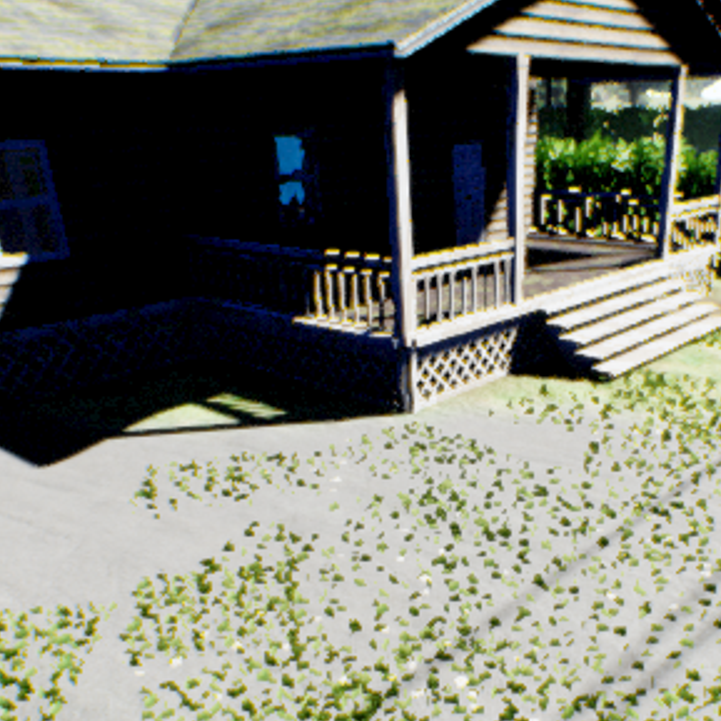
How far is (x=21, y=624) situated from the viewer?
673cm

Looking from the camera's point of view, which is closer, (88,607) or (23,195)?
(88,607)

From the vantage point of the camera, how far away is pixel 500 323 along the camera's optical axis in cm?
1252

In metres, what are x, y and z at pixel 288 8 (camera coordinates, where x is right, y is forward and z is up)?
(-0.91, 12.92, 4.89)

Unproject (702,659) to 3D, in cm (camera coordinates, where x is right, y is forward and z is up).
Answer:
(261, 551, -227)

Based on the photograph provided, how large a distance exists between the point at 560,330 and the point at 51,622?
871cm

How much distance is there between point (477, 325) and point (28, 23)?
7.22 metres

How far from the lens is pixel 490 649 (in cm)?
583

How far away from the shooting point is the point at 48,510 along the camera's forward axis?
9.01 m

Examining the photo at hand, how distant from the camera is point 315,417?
37.4ft

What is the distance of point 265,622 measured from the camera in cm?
647

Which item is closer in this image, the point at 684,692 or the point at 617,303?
the point at 684,692

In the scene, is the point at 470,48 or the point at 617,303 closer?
the point at 470,48

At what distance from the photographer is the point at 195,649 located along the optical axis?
6.24 metres

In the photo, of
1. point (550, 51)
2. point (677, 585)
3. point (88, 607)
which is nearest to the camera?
point (677, 585)

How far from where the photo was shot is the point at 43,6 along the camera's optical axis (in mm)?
13438

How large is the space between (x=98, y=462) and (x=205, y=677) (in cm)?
494

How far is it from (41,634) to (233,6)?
11255 mm

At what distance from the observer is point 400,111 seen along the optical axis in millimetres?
10312

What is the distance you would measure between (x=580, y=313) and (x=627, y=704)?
9023 millimetres

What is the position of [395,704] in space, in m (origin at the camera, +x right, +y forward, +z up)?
(0.25, 5.34, -2.45)

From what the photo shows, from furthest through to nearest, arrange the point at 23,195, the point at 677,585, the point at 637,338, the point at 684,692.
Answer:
1. the point at 23,195
2. the point at 637,338
3. the point at 677,585
4. the point at 684,692

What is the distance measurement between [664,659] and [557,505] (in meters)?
2.77
